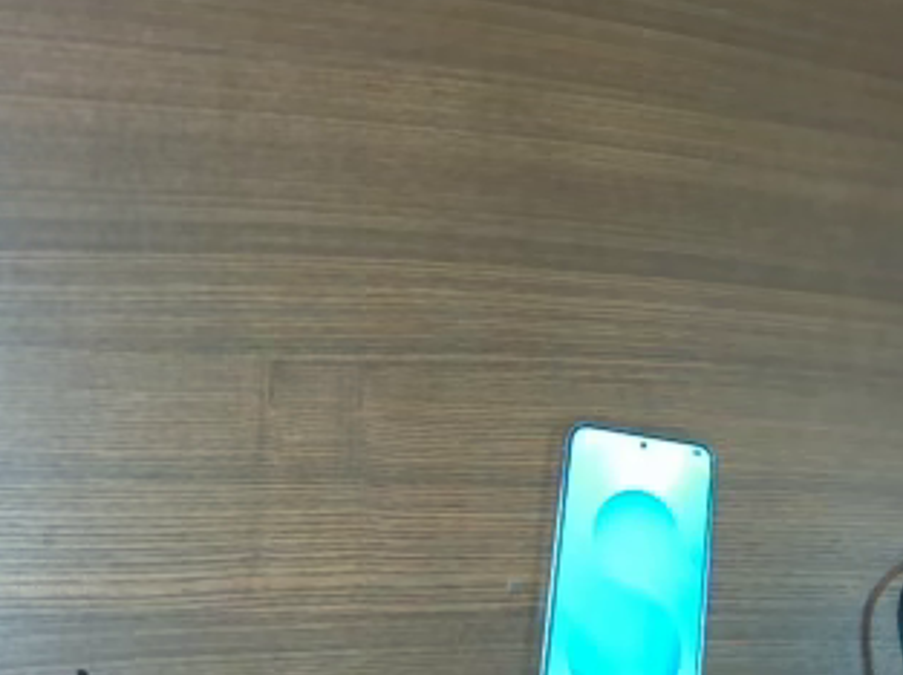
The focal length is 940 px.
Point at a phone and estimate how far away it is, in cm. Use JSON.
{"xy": [630, 552], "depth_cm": 40.8}
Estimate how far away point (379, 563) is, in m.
0.385
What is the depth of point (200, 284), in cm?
38.8
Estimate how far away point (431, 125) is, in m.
0.433
